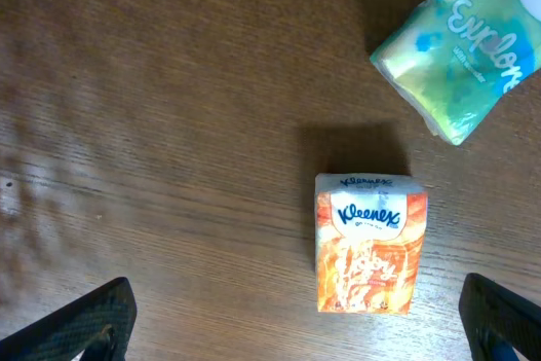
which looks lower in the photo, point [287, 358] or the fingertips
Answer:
Point [287, 358].
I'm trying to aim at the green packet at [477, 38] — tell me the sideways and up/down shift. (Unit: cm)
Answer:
6.9 centimeters to the right and 6.4 centimeters up.
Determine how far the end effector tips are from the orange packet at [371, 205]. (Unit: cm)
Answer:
Around 7.2 centimeters.
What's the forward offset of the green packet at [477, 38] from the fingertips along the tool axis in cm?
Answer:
Around 6.7 centimeters.
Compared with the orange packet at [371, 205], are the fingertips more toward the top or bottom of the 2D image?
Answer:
Bottom.
